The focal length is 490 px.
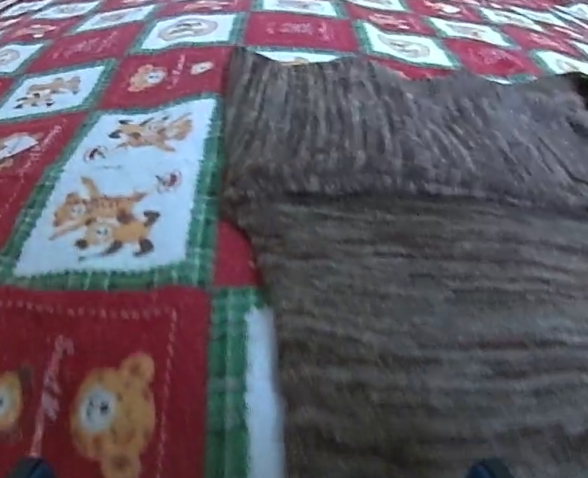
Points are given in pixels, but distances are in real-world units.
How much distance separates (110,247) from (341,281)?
92 mm

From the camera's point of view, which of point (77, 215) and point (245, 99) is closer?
point (77, 215)

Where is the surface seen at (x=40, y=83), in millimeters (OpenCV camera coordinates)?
(-196, -131, 336)

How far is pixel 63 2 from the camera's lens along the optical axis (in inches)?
22.44

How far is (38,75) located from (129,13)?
0.167 metres

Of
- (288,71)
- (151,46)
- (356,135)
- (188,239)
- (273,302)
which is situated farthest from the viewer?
(151,46)

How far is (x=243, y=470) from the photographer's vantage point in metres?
0.119

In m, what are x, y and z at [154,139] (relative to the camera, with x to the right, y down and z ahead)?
(-0.074, -0.056, 0.254)

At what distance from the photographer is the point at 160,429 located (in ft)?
0.416

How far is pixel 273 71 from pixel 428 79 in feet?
0.374

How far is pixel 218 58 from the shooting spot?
351mm

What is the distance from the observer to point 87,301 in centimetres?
16.2

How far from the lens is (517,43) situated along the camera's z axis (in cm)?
47.8

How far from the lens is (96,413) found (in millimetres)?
129

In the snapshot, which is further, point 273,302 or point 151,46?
point 151,46

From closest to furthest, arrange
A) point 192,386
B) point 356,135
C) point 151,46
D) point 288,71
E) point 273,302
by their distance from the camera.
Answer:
point 192,386 < point 273,302 < point 356,135 < point 288,71 < point 151,46

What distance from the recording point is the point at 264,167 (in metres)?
0.206

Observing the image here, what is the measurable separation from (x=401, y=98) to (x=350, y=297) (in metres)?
0.167

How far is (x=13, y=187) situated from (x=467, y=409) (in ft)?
0.747

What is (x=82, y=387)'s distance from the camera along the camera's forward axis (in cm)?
13.5

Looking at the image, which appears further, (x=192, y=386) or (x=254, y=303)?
(x=254, y=303)

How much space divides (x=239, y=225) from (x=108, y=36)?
12.74 inches

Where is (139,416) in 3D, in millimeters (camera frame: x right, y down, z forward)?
(-45, 51, 129)
